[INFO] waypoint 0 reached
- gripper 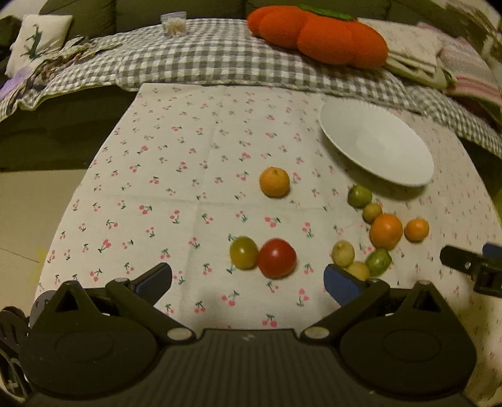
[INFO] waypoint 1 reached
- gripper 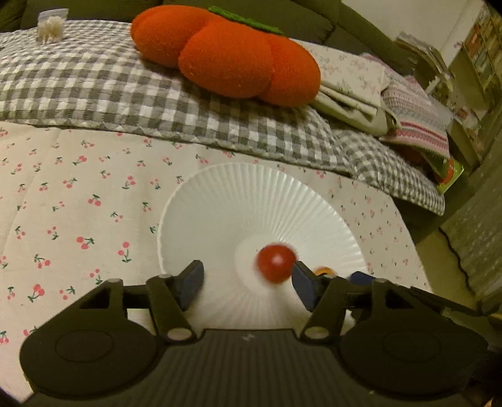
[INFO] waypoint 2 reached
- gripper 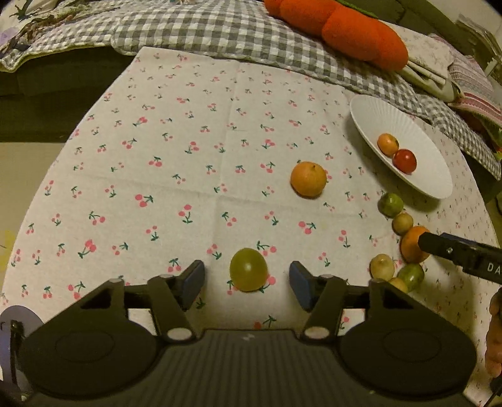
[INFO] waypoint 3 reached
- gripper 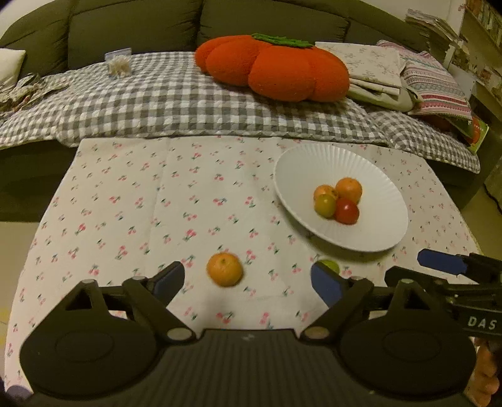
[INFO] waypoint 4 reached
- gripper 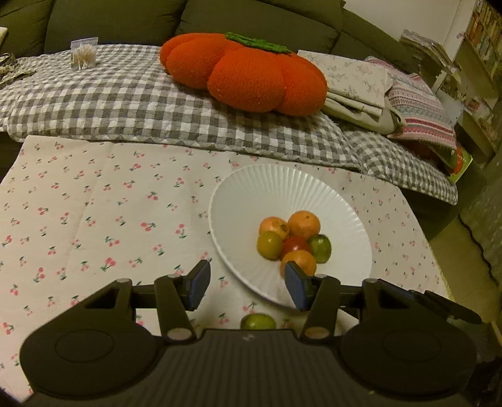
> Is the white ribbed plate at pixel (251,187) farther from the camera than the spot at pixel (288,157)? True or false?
false
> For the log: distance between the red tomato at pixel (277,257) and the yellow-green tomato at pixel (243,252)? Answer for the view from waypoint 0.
1.3 inches
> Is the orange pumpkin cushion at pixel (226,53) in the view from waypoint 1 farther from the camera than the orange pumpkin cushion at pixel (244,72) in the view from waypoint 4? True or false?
false
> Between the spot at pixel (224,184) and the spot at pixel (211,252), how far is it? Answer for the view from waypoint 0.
3.6 inches
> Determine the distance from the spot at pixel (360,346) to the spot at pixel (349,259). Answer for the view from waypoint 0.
7.4 inches
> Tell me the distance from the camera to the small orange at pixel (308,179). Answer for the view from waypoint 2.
8.6 inches
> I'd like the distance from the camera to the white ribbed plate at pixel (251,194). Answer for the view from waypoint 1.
10.0 inches
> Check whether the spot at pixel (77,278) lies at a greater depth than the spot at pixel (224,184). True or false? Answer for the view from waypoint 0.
false
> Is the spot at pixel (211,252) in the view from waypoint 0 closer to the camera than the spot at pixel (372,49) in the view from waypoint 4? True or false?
true
